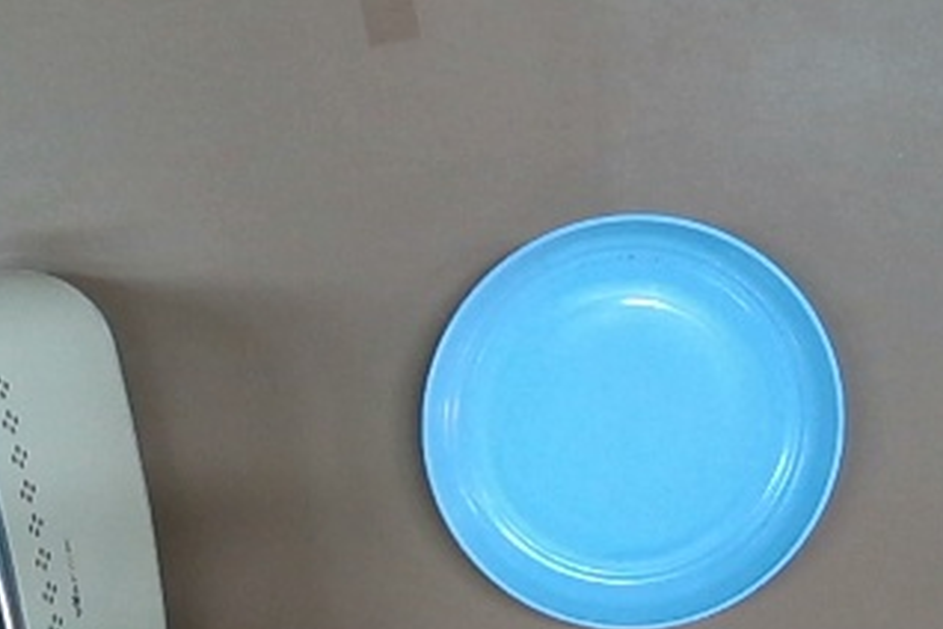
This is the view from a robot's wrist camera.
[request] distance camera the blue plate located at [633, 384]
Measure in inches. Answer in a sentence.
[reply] The depth of the blue plate located at [633, 384] is 21.7 inches.
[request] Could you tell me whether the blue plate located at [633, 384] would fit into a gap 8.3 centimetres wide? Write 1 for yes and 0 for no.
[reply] 0
